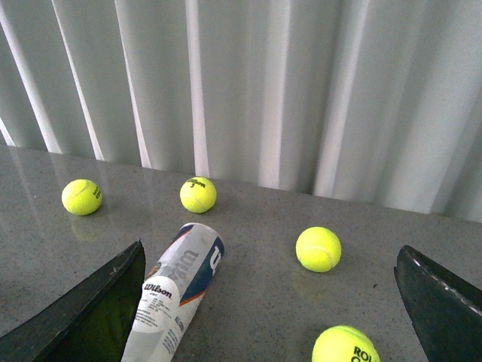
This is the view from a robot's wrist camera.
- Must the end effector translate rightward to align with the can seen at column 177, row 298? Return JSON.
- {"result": false}
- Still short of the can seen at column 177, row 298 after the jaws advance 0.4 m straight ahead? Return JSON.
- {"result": false}
